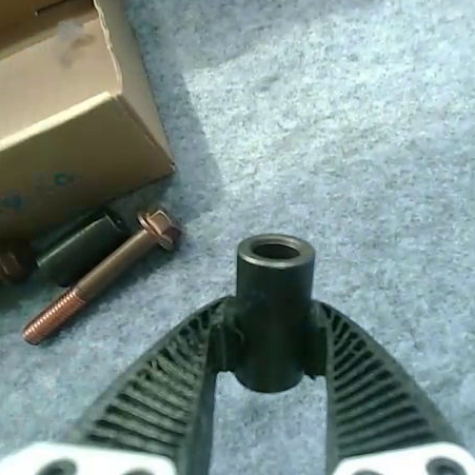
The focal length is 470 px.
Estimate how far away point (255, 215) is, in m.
0.198
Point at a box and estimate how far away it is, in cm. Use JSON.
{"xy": [56, 133], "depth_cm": 17.0}
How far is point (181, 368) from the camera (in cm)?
9.2
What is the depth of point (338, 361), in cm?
9.9
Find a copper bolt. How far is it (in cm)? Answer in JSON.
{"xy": [161, 230], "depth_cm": 18.7}
